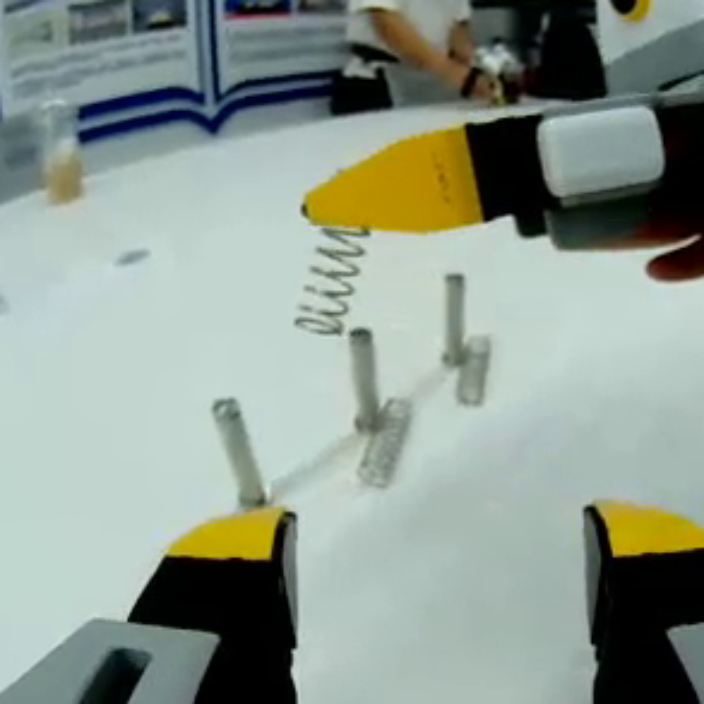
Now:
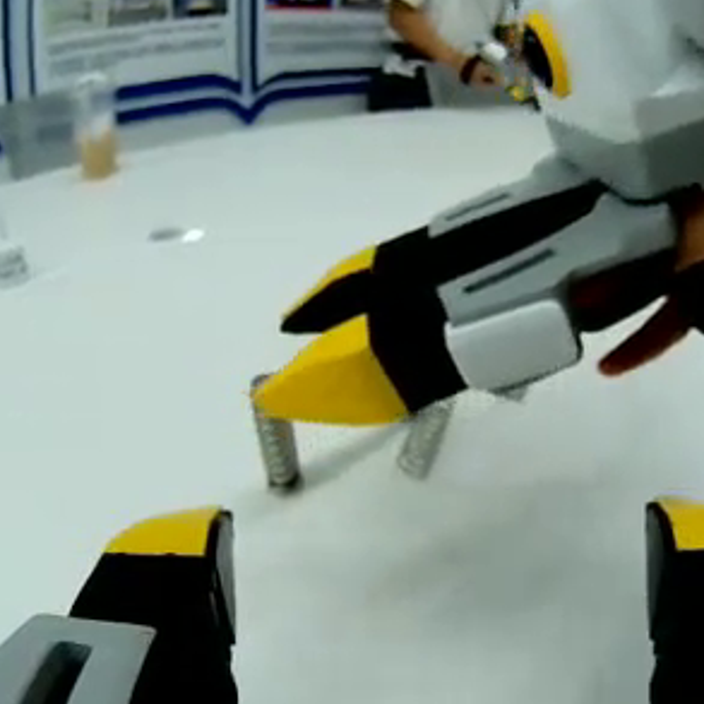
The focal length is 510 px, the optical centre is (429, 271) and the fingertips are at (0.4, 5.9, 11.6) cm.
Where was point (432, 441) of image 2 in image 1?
[391, 450]
